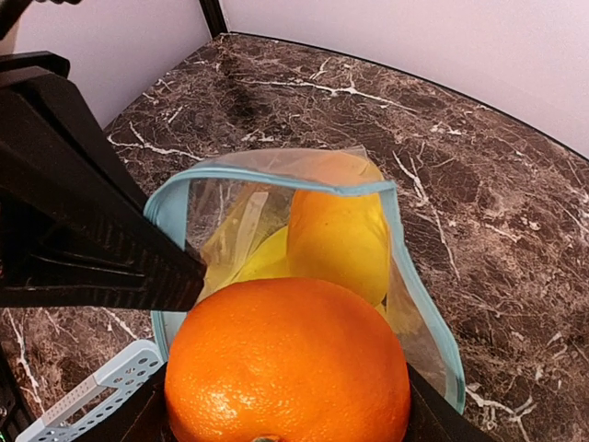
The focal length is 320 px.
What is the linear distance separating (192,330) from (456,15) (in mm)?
488

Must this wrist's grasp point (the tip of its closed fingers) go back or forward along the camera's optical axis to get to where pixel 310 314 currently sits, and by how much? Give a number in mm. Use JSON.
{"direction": "back", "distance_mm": 20}

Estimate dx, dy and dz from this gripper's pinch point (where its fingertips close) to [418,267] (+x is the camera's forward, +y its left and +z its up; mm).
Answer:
(195, -129, 7)

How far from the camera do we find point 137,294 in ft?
0.267

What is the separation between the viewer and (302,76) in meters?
0.461

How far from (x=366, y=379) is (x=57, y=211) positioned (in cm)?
8.2

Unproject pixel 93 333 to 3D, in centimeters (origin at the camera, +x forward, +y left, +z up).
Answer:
(30.0, 22.1, -12.8)

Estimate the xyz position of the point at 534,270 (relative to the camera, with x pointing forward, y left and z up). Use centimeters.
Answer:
(26.1, -26.4, -5.2)

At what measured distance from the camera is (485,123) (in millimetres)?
366

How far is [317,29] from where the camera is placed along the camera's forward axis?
50.2 centimetres

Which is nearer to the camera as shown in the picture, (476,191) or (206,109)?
(476,191)

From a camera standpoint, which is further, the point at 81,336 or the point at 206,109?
the point at 206,109

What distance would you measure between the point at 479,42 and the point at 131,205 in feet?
1.590

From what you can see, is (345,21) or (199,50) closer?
(345,21)

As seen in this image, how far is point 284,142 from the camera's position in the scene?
394 mm

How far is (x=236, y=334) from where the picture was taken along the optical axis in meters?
0.070

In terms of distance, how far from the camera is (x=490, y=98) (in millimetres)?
395

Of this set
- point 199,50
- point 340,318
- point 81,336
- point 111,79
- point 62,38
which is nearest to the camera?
point 340,318

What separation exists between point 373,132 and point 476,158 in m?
0.138

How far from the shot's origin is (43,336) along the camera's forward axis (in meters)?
0.303

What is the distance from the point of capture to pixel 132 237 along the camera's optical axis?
0.072m

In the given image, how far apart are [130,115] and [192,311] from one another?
52.2 cm

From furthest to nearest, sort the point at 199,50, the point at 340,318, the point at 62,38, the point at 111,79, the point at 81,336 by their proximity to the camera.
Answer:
the point at 199,50
the point at 111,79
the point at 62,38
the point at 81,336
the point at 340,318

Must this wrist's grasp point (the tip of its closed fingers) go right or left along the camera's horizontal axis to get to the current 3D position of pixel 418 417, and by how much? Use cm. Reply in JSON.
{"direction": "right", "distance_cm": 4.0}

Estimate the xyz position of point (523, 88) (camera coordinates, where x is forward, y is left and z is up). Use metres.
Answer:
(0.344, -0.349, 0.195)

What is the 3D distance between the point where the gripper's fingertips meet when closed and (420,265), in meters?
0.235

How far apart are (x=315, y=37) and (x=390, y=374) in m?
0.587
